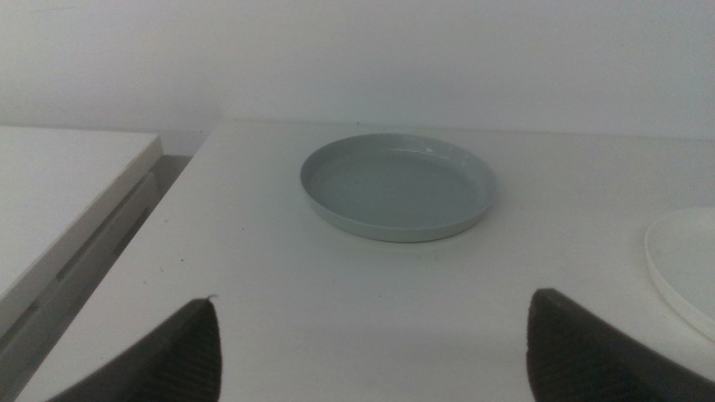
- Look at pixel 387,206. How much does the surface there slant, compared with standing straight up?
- 90 deg
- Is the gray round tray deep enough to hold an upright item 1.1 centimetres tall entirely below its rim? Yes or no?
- yes
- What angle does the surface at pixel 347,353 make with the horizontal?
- 0 deg
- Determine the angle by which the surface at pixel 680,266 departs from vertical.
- 89 deg
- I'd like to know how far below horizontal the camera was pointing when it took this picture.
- 32 deg
